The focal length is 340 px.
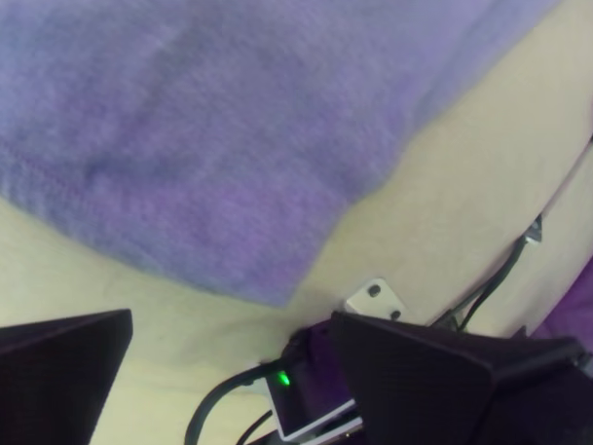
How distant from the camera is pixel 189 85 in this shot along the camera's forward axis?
101 millimetres

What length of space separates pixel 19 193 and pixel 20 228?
0.67 inches

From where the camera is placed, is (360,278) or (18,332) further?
(360,278)

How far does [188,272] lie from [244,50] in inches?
3.76

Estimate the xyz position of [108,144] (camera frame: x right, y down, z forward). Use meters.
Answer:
(-0.064, -0.028, 0.101)

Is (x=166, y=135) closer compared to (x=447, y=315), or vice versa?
(x=166, y=135)

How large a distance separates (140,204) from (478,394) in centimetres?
12.2

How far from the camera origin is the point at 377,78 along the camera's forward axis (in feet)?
0.408

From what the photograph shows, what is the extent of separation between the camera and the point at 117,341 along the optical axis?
0.288 feet

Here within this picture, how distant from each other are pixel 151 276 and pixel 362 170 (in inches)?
4.10

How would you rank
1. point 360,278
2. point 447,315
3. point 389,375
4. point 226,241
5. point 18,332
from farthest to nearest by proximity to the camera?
point 447,315, point 360,278, point 226,241, point 389,375, point 18,332

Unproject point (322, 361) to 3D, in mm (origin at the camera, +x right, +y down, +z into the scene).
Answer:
(17, 76, 174)

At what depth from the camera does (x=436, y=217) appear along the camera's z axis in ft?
0.595

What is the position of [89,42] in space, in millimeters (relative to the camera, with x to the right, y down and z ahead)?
(-62, -59, 80)

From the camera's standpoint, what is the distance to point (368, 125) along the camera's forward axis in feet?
0.441

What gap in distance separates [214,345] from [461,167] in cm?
16.8

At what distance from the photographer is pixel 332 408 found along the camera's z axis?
15.4 cm

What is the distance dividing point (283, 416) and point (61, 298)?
0.437ft

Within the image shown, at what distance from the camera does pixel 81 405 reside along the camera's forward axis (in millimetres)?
63

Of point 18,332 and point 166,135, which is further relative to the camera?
point 166,135

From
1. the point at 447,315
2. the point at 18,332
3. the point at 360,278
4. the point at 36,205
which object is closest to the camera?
the point at 18,332

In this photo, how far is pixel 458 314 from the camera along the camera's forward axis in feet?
0.843

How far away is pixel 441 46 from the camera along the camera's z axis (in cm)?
12.6
